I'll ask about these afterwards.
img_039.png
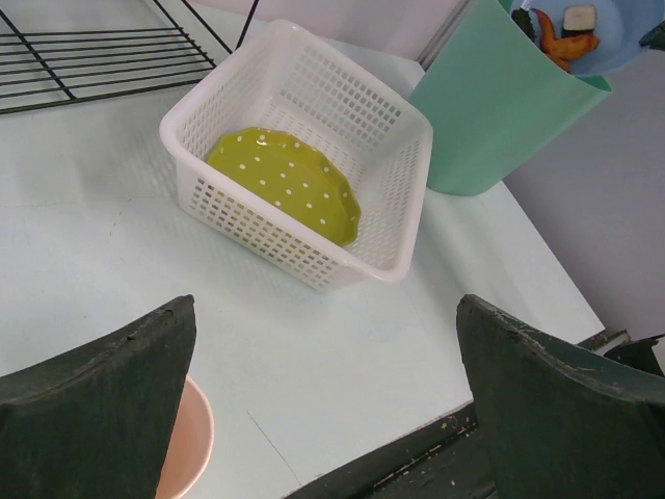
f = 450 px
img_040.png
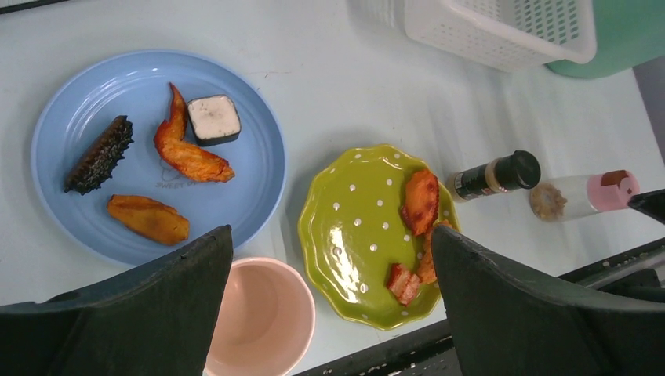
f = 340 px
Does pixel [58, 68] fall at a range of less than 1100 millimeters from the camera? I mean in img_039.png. yes
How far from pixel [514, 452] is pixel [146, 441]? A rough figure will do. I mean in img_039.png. 88 millimeters or so.
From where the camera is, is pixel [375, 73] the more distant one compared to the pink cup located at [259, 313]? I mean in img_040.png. yes
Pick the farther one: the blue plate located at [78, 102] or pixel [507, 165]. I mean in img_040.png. Pixel [507, 165] is farther.
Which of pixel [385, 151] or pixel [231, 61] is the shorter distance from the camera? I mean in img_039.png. Pixel [231, 61], it seems.
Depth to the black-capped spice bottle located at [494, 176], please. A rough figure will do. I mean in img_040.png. Depth: 360 millimeters.
